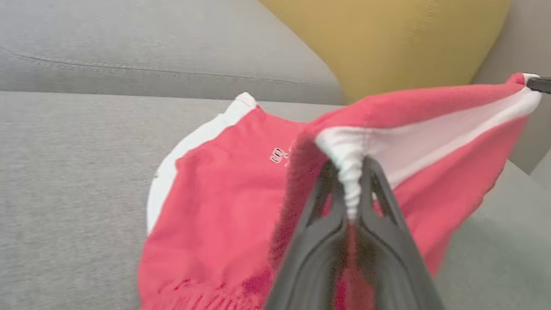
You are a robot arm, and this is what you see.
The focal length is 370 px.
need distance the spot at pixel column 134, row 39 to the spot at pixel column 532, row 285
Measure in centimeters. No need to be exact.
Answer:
From the spot at pixel column 134, row 39 to the spot at pixel column 532, row 285 it is 56 centimeters.
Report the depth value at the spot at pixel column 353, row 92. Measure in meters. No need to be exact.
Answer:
The spot at pixel column 353, row 92 lies at roughly 0.76 meters from the camera.
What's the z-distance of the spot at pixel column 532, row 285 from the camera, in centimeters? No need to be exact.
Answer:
The spot at pixel column 532, row 285 has a depth from the camera of 32 centimeters.
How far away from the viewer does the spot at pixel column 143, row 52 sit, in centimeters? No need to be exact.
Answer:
In camera coordinates, the spot at pixel column 143, row 52 has a depth of 53 centimeters.
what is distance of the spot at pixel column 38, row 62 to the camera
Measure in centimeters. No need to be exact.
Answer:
From the viewpoint of this photo, the spot at pixel column 38, row 62 is 47 centimeters away.
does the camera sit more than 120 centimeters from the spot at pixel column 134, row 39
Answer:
no
